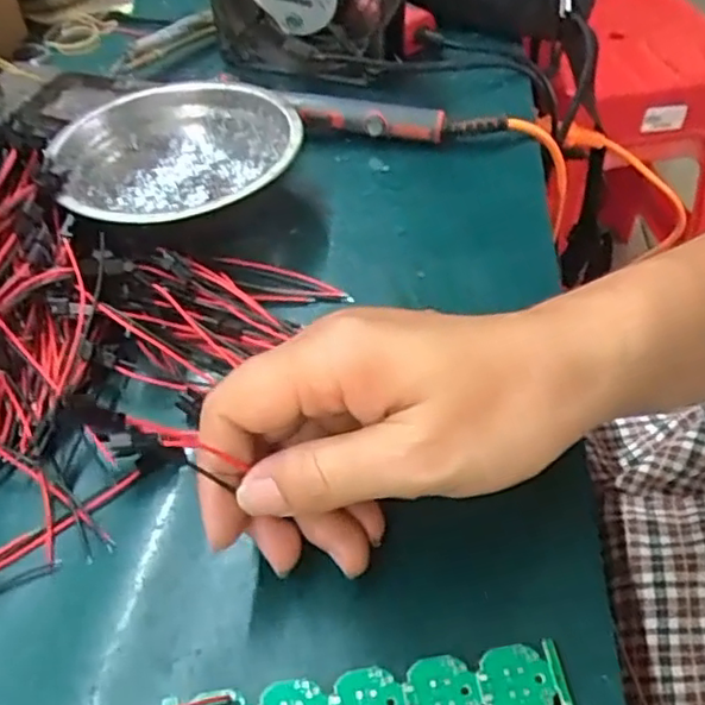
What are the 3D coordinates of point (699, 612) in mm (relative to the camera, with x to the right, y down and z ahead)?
(141, 106, 315)

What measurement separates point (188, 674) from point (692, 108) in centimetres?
92.6

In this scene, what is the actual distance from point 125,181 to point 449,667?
0.993 feet

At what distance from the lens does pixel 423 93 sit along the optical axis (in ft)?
1.527

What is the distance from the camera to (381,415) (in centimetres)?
22.6

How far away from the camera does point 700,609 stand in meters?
0.315

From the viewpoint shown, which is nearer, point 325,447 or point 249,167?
point 325,447

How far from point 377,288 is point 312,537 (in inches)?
5.58

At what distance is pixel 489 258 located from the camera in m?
0.378

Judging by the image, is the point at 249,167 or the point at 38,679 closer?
the point at 38,679

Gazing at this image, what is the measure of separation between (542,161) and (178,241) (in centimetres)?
21.0

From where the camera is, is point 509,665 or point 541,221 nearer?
point 509,665

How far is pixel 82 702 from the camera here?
0.770ft

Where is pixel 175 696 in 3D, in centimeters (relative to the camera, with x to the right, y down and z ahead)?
(-5.4, 10.4, 23.4)

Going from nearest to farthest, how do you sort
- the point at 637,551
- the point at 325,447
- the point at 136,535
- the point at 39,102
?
the point at 325,447
the point at 136,535
the point at 637,551
the point at 39,102

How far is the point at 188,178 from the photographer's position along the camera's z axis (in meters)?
0.393

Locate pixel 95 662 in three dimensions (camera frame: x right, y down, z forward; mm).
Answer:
(-81, 98, 243)

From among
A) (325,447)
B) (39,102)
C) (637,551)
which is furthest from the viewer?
(39,102)

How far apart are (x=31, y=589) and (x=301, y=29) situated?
1.174 ft

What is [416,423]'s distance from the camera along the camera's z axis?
0.716 feet

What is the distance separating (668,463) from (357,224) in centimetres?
18.9

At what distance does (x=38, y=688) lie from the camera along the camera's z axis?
23.8cm

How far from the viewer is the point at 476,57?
481 millimetres
